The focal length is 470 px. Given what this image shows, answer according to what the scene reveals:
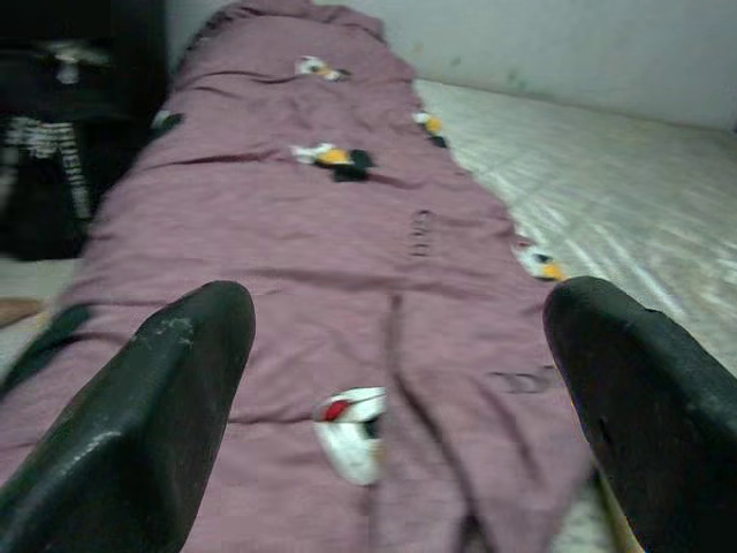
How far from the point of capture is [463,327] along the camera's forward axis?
14.64 inches

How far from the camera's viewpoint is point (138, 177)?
568 mm

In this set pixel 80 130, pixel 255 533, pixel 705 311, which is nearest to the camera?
pixel 255 533

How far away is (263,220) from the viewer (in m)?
0.51

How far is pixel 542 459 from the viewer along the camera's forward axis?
0.26 metres

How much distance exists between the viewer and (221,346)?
0.276 feet

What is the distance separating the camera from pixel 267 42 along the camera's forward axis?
99.7cm

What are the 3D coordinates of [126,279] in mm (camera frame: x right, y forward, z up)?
(-208, 400, -3)

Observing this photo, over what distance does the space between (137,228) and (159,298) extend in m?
0.12

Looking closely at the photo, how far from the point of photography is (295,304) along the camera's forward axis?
39.7 centimetres

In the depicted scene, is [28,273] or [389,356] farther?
[28,273]

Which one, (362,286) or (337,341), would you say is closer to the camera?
(337,341)

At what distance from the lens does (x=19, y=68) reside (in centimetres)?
86.0

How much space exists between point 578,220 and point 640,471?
0.72 metres

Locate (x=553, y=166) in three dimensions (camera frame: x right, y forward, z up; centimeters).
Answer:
(35.1, 90.6, 21.1)

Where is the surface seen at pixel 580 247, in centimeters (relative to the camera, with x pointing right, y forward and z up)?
(29.0, 65.0, 4.0)

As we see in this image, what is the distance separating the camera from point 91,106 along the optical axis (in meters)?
0.89

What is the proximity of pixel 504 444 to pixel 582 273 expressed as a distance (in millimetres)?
395

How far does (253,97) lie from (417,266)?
52.2 centimetres

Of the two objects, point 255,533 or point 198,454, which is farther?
point 255,533

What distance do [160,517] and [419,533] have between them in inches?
7.30

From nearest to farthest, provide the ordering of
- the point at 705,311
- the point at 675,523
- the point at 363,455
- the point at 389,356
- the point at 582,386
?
the point at 675,523, the point at 582,386, the point at 363,455, the point at 389,356, the point at 705,311

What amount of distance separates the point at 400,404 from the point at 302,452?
66 mm
